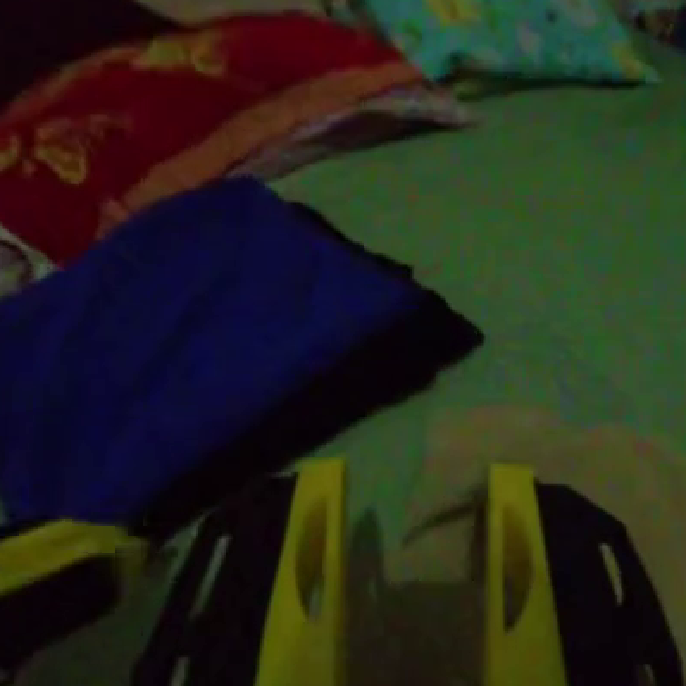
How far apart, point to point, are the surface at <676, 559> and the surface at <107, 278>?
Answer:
Around 48.0 centimetres
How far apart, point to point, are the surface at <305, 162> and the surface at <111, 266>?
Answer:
Around 30.8 centimetres
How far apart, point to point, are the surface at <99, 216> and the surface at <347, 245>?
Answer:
Around 32.0 centimetres
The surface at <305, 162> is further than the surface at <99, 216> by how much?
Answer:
Around 9.0 centimetres
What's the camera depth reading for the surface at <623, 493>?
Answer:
Around 27.2 centimetres
